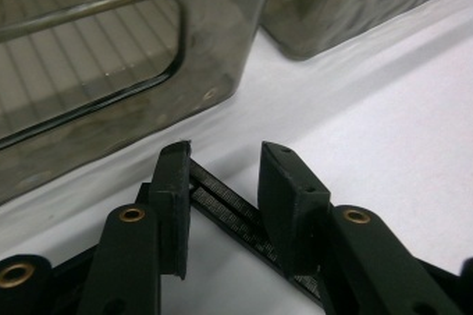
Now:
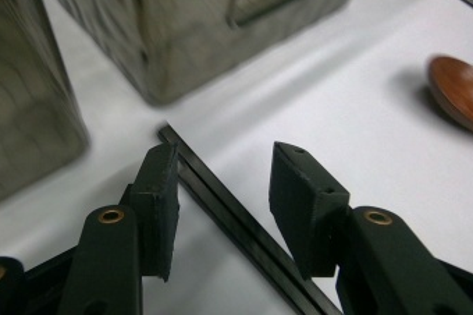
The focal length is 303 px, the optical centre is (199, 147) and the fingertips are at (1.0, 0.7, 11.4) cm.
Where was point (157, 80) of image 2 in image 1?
[306, 29]
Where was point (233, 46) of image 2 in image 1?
[378, 4]
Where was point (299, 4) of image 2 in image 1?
out of view
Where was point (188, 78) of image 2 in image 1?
[330, 33]
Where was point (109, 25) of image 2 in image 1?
out of view
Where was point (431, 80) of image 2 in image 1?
out of view
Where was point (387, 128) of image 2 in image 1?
out of view
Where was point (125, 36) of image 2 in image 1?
out of view
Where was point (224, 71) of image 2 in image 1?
[356, 35]
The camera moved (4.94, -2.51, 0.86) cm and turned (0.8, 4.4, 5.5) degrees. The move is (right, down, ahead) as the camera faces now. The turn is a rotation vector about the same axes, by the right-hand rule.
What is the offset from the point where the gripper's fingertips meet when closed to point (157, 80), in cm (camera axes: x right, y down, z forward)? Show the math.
Same point in image 1: (306, 29)
Lens distortion: small
Corrected for the turn = (306, 29) rotated by (-0.8, -4.4, -5.5) degrees = (269, 28)
Shift in x = 269 - 157 = 112 px
Pixels from centre = 269 - 199 = 70 px
Depth = (focal length * move right - pixels from centre * move ahead) / shift = (303 * 4.94 - 70 * 0.86) / 112 = (1496.82 - 60.2) / 112 = 1436.62 / 112 = 12.8 cm
Right of the camera = (x - centre x) * depth / focal length = (157 - 199) * 12.8 / 303 = -1.8 cm
Down from the camera = (y - centre y) * depth / focal length = (80 - 147) * 12.8 / 303 = -2.8 cm
From the fingertips = (right, down, depth) - fingertips = (-1.8, -2.8, 12.8) - (1.0, 0.7, 11.4) = (-2.8, -3.5, 1.4) cm
Between the fingers? no
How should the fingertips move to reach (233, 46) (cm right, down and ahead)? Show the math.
Same point in image 1: (378, 4)
Lens distortion: small
Corrected for the turn = (378, 4) rotated by (-0.8, -4.4, -5.5) degrees = (333, 0)
Shift in x = 333 - 233 = 100 px
Pixels from centre = 333 - 199 = 134 px
Depth = (focal length * move right - pixels from centre * move ahead) / shift = (303 * 4.94 - 134 * 0.86) / 100 = (1496.82 - 115.24) / 100 = 1381.58 / 100 = 13.8 cm
Right of the camera = (x - centre x) * depth / focal length = (233 - 199) * 13.8 / 303 = 1.5 cm
Down from the camera = (y - centre y) * depth / focal length = (46 - 147) * 13.8 / 303 = -4.6 cm
From the fingertips = (right, down, depth) - fingertips = (1.5, -4.6, 13.8) - (1.0, 0.7, 11.4) = (0.5, -5.3, 2.4) cm
Between the fingers? no
